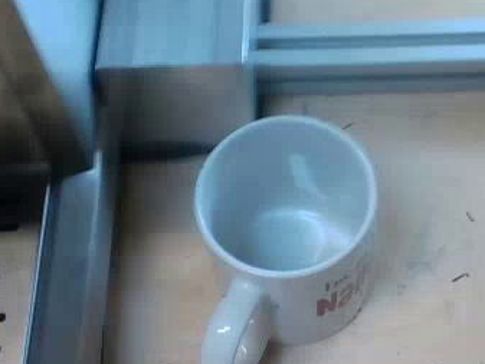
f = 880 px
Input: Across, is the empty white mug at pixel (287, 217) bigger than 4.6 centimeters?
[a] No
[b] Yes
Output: b
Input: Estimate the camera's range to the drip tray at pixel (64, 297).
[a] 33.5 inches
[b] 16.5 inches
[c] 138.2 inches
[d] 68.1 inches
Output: b
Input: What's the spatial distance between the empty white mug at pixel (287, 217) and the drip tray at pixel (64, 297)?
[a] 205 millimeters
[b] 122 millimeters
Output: b
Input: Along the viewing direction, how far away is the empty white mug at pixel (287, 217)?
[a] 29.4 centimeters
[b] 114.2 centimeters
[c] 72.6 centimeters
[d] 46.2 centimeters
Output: d
